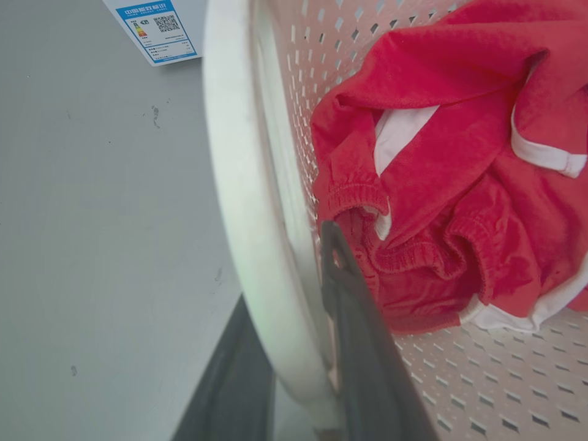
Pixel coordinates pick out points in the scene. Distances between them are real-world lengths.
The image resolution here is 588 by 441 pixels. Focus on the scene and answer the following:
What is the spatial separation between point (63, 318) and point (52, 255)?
0.066 m

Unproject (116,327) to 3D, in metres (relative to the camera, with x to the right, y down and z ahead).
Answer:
(-0.175, 0.106, 0.307)

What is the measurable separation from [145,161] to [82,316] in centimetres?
17.0

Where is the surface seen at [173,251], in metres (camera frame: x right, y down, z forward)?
(-0.121, 0.031, 0.309)

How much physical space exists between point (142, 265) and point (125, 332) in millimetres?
67

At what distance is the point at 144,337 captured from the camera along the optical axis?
11.92 inches

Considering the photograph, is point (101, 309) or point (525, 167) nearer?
point (525, 167)

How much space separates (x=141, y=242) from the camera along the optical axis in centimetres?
31.4

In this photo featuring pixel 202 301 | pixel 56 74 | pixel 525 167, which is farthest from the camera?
pixel 56 74

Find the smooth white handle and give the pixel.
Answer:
[235, 184]

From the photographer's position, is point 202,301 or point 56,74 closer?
point 202,301

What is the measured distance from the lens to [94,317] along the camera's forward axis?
0.310 meters

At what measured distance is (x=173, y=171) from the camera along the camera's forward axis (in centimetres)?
31.8

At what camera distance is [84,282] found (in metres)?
0.316

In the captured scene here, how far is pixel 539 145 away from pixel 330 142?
0.406 ft

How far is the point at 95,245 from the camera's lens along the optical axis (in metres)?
0.319

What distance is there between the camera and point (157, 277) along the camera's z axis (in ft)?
1.011

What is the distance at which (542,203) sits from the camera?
0.558 ft
